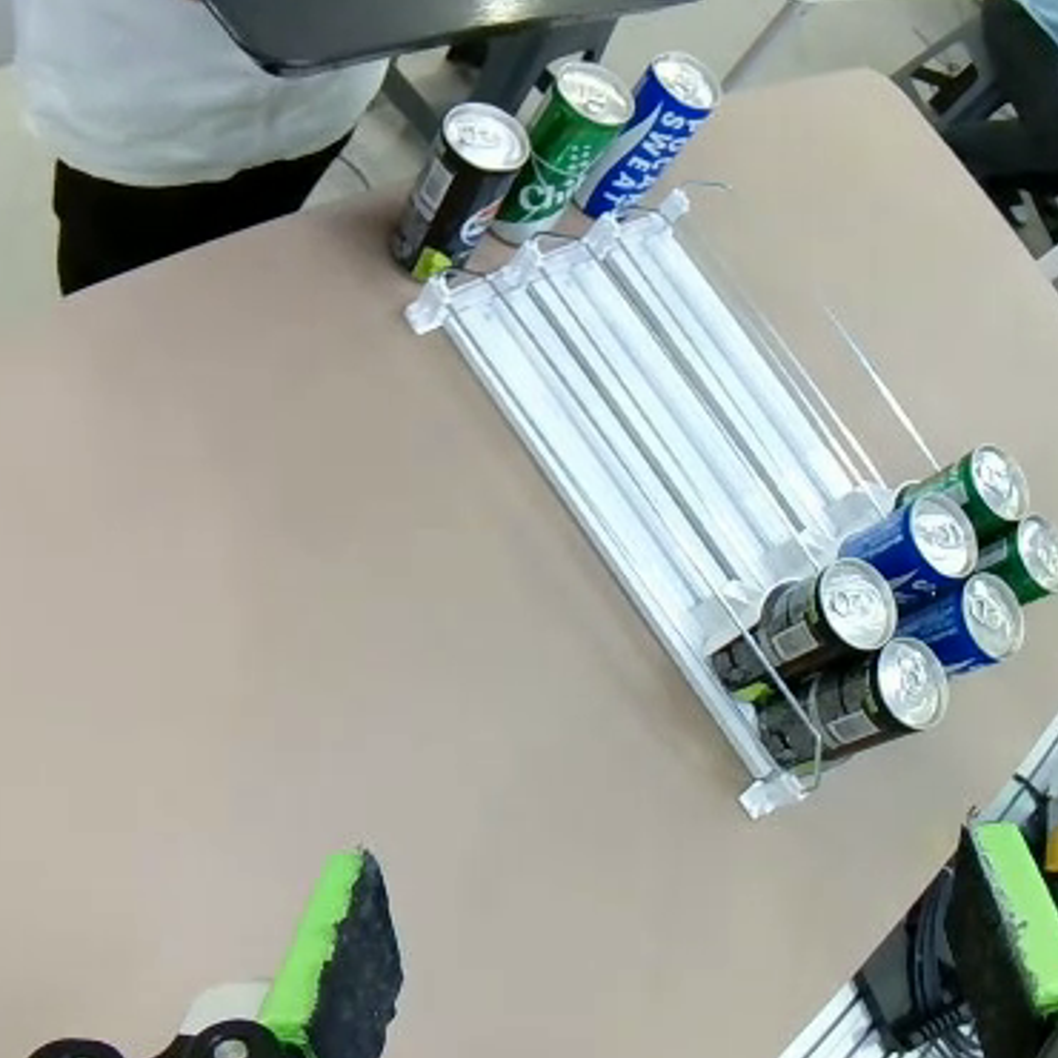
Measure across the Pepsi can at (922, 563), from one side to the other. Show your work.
Physical span ≈ 5.7 cm
Edge pixels: (889, 513), (945, 596)
Span in pixels = √((945 - 889)² + (596 - 513)²) = 100 px
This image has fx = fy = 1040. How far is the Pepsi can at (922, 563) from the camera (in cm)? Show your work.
Distance from the camera = focal length × physical span / span in pixels = 1040 × 5.7 / 100 = 59.3 cm
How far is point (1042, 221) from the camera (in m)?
2.867
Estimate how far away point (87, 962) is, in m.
0.421
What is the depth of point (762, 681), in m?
0.598
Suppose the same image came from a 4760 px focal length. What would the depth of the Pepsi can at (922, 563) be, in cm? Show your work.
Distance from the camera = focal length × physical span / span in pixels = 4760 × 5.7 / 100 = 271.3 cm
